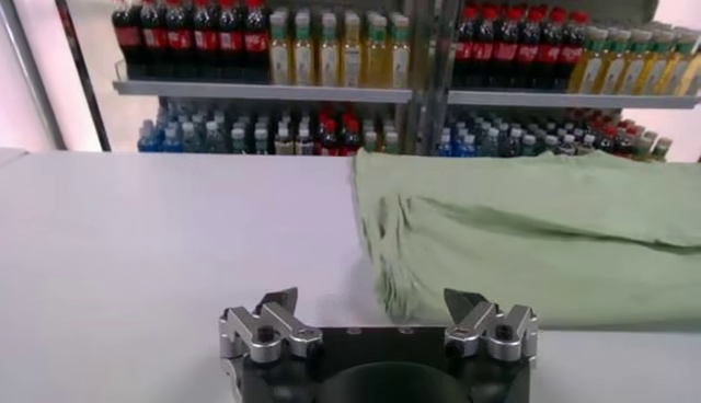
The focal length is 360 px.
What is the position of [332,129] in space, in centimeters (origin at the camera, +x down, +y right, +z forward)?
(-24.9, -5.9, 116.0)

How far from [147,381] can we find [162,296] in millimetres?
65

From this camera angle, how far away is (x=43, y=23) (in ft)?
4.871

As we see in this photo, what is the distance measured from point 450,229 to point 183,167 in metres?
0.305

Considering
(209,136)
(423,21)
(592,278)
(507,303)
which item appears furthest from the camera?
(209,136)

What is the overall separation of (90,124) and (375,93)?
4.747 ft

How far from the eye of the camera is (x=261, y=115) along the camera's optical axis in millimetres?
1300

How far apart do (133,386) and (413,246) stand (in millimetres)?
213

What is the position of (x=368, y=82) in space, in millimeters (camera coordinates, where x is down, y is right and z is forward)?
(-381, 55, 1104)

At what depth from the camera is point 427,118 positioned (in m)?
1.063

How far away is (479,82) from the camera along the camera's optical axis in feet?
3.712

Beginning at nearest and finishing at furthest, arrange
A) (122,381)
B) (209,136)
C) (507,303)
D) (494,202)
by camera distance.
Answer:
(122,381) < (507,303) < (494,202) < (209,136)

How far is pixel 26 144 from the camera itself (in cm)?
172.9

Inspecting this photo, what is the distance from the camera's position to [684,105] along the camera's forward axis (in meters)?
1.189

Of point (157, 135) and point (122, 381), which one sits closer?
point (122, 381)

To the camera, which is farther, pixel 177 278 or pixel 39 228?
pixel 39 228

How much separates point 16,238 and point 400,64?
3.264ft

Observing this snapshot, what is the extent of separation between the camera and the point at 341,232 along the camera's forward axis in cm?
32.2

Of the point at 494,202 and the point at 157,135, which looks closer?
the point at 494,202

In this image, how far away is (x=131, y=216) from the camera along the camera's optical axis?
1.069 ft

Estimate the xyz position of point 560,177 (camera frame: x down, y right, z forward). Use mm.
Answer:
(-36, 254, 435)

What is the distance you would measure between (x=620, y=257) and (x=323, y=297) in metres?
0.255

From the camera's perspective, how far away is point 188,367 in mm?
203
